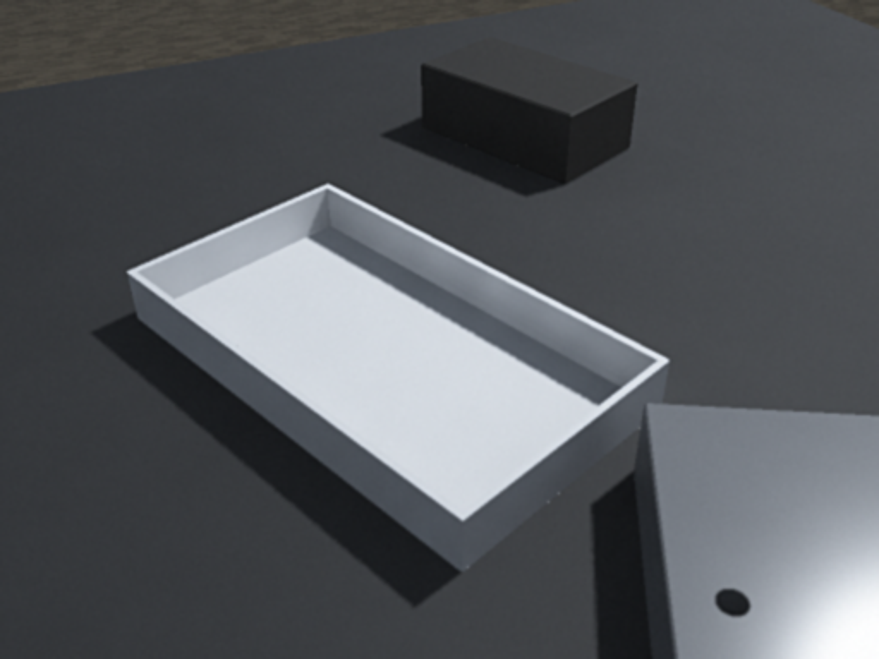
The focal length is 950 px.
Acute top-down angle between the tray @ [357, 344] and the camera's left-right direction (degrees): 45
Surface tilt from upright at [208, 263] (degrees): 0
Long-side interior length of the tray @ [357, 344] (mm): 138
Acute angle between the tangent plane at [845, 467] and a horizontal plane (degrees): 0
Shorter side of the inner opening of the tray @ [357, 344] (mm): 75
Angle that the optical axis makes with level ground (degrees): 37
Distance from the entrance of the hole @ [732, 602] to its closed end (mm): 7
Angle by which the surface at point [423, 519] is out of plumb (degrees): 0
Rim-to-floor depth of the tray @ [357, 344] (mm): 15
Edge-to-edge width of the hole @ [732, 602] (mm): 7
